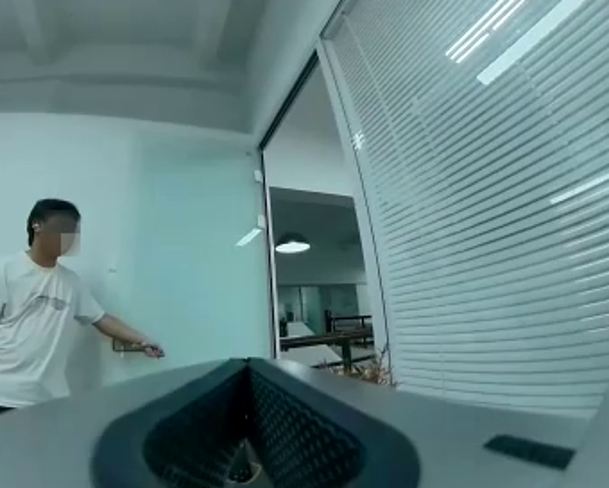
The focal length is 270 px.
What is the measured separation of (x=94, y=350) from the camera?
3.707 ft

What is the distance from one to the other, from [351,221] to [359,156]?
128.07 inches

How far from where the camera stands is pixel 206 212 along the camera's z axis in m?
1.598

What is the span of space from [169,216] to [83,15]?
1.981m

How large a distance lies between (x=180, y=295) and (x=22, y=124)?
168.6 centimetres

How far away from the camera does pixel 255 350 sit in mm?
1509

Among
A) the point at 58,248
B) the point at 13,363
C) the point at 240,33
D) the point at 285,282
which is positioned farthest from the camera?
the point at 285,282

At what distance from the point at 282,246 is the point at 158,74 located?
267.8 centimetres

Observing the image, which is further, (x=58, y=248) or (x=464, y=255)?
(x=58, y=248)

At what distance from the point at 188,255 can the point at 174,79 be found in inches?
63.70

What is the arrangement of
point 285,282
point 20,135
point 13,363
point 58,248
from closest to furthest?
point 13,363 → point 58,248 → point 20,135 → point 285,282

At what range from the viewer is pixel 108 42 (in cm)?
165.2

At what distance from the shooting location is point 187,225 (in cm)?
152.5

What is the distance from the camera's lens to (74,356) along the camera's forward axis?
107.0 centimetres

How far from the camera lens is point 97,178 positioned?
1.334 meters

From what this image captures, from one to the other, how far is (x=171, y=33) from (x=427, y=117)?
2412 mm

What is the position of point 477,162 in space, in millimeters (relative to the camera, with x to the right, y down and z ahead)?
(419, -187, 603)

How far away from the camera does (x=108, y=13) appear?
1406 mm

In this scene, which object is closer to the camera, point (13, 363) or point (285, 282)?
point (13, 363)

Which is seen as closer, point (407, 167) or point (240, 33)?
point (407, 167)

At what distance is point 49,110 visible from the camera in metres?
1.362

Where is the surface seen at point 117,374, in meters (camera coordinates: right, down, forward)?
(-0.976, 0.730, 1.160)

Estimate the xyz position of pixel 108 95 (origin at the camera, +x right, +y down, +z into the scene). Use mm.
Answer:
(-1535, -1215, 1629)
